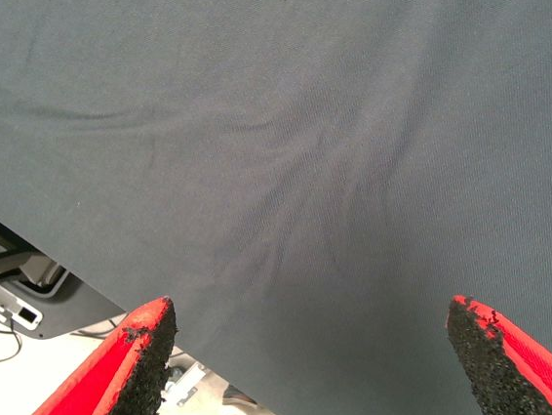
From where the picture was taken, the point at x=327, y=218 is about twenty centimetres away.
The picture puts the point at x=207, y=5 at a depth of eighteen centimetres.
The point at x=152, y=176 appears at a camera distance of twenty centimetres.
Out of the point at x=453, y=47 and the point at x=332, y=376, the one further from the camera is the point at x=332, y=376.
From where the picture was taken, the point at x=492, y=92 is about eighteen centimetres away.
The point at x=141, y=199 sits twenty-one centimetres from the camera.
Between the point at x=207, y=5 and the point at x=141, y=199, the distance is ten centimetres.
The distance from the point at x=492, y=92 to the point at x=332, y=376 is eighteen centimetres.
